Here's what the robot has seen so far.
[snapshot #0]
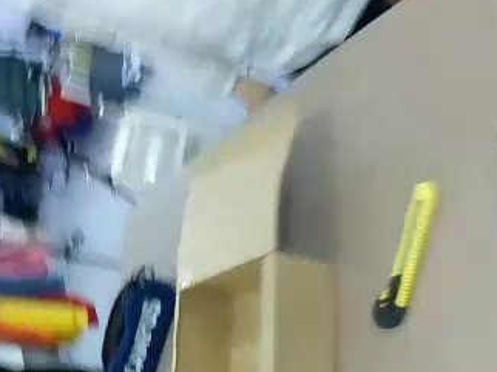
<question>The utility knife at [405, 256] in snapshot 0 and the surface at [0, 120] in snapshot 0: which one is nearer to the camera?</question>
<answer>the utility knife at [405, 256] in snapshot 0</answer>
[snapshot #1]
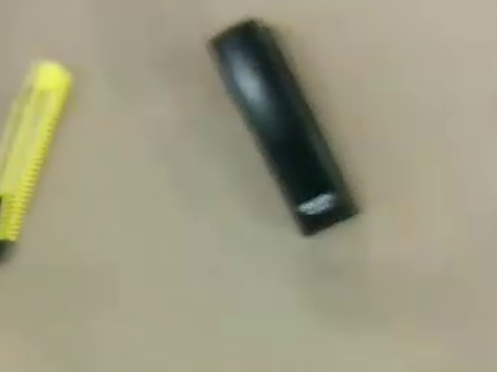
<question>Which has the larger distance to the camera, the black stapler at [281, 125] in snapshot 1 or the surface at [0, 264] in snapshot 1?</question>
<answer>the surface at [0, 264] in snapshot 1</answer>
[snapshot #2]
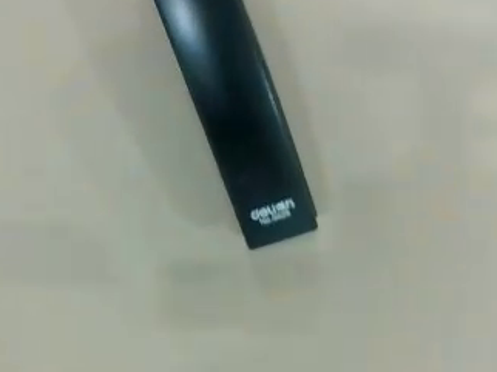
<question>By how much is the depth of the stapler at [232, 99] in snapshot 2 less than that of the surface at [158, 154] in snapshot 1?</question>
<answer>0.14 m</answer>
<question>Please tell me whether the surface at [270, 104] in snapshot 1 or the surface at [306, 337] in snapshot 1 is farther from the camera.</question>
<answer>the surface at [306, 337] in snapshot 1</answer>
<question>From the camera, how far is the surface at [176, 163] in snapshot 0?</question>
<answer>3.12 m</answer>
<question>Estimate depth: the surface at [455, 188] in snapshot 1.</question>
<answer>0.30 m</answer>
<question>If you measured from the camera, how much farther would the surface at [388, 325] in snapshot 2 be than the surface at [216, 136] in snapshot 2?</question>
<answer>0.06 m</answer>
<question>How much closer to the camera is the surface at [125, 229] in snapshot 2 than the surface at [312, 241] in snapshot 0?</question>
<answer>0.44 m</answer>
